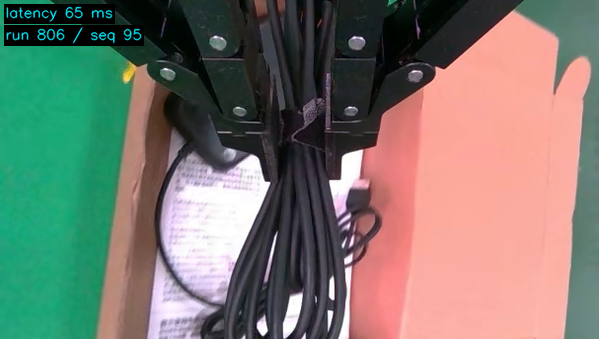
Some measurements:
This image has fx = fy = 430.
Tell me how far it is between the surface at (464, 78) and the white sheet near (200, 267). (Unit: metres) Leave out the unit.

0.230

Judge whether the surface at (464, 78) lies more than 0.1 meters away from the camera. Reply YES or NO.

YES

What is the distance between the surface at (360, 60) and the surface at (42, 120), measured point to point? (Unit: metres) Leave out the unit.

0.166

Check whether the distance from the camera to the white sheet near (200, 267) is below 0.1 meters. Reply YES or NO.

NO

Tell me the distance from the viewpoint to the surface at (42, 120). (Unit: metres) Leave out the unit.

0.202

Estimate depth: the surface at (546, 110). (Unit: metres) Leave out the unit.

0.387

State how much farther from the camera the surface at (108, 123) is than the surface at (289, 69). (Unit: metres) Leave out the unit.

0.060

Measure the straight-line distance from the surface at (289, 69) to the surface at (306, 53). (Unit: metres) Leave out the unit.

0.009

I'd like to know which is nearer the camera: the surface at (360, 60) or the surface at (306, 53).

surface at (360, 60)

